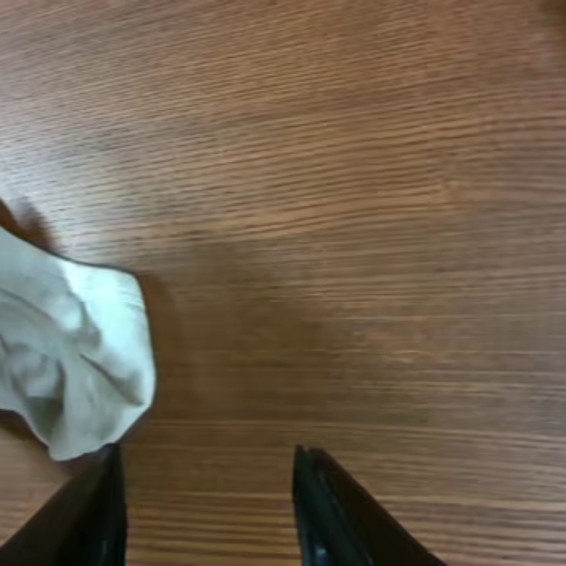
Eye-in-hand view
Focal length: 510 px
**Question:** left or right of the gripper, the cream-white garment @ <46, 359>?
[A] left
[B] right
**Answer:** A

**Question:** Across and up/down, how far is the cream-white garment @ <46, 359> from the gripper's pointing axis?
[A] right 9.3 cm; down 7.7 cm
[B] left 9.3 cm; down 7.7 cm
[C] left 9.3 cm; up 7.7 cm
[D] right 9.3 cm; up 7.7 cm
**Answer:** B

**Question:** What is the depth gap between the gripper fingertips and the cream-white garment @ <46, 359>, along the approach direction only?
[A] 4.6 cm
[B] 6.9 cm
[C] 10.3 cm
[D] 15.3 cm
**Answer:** D

